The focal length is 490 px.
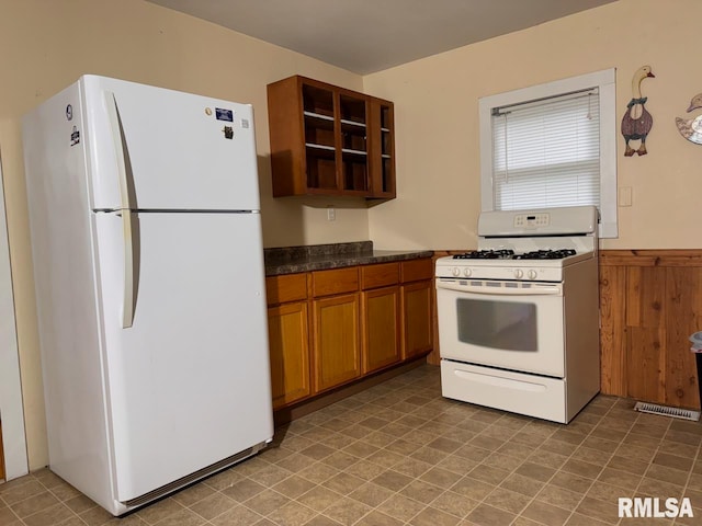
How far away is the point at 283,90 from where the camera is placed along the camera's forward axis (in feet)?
10.4

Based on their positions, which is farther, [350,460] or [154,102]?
[350,460]

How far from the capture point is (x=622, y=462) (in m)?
2.17

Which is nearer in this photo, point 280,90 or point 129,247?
point 129,247

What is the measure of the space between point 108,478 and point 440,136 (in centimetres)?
299

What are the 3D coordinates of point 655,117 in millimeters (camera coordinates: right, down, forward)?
(1728, -825, 2775)

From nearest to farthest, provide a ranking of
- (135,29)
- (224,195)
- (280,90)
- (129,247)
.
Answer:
(129,247)
(224,195)
(135,29)
(280,90)

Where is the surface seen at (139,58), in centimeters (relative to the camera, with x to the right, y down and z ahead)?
(-114, -111, 264)

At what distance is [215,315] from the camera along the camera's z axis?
6.95ft

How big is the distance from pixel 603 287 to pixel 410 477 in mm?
1750

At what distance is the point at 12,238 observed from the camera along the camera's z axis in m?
2.24

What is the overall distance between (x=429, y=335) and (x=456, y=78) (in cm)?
192

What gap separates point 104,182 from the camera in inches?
69.4

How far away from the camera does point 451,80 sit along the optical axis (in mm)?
3582

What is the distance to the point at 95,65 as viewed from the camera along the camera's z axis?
248 cm

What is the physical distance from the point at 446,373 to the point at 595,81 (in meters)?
1.99

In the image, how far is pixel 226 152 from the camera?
7.04ft

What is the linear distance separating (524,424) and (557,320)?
0.60 meters

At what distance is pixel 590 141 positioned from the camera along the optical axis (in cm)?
303

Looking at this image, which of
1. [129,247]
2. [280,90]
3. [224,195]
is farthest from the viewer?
[280,90]

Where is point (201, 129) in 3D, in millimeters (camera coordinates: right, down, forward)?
(-627, -558, 2047)

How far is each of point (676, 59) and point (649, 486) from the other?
2226mm
